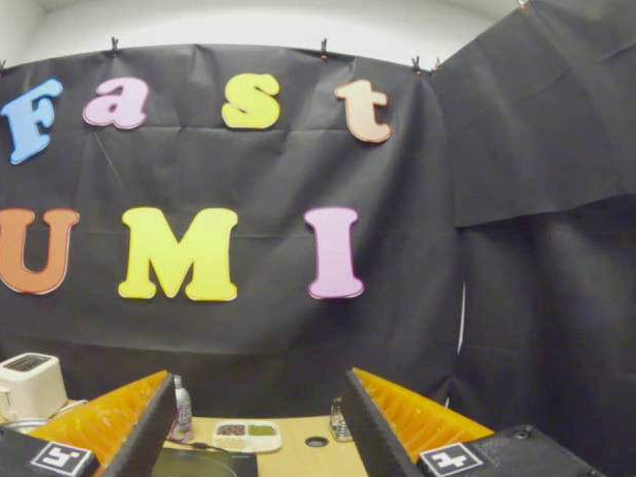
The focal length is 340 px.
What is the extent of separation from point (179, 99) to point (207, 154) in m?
0.28

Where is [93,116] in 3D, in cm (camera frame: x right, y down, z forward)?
(-75.9, -50.4, 89.5)

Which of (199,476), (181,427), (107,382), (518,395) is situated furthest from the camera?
(107,382)

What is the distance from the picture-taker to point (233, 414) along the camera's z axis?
86.4cm

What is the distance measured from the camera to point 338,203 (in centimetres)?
105.7

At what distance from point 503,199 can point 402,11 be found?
1608 millimetres

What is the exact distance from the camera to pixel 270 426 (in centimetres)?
70.4

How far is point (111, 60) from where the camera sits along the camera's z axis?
958 millimetres

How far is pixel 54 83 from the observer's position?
0.84 meters

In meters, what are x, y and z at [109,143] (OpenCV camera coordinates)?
(-0.692, -0.381, 0.924)

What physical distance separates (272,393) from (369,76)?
1.38m

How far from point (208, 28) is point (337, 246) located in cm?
126.5

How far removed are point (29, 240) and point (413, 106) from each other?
1.48 m

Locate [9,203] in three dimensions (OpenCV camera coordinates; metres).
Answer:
(-0.986, -0.146, 0.727)

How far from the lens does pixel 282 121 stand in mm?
1098

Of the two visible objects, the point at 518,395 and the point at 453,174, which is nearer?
the point at 518,395

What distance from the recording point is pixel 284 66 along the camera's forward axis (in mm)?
1152

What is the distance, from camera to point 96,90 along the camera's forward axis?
91.6 cm

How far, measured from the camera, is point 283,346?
935 millimetres

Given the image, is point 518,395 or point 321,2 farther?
point 321,2

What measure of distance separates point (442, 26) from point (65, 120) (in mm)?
2177

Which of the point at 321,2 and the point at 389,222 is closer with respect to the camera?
the point at 389,222

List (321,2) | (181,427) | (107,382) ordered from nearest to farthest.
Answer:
1. (181,427)
2. (107,382)
3. (321,2)
